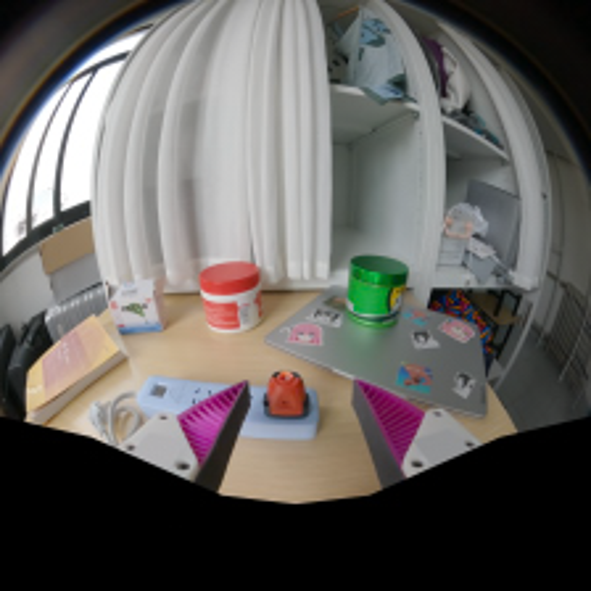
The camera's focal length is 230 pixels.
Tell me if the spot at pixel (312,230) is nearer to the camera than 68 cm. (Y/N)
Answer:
Y
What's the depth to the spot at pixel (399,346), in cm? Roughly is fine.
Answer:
~29 cm
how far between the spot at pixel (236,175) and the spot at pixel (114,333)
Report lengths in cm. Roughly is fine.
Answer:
~36 cm
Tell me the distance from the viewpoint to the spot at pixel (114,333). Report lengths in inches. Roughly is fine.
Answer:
~13 in
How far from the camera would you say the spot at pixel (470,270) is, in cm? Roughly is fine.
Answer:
~49 cm
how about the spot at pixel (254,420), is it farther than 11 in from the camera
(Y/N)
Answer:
N
